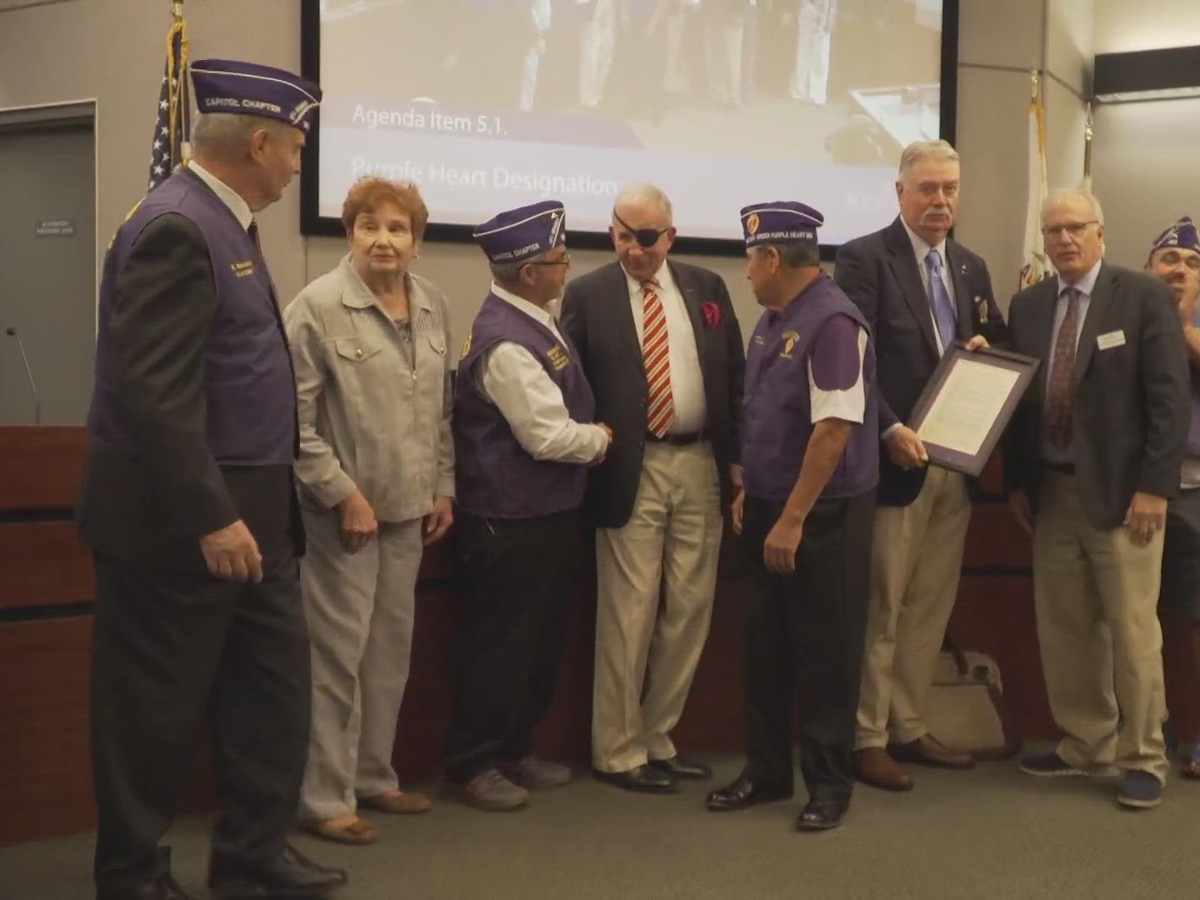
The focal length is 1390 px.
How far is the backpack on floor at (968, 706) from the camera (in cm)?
412.5
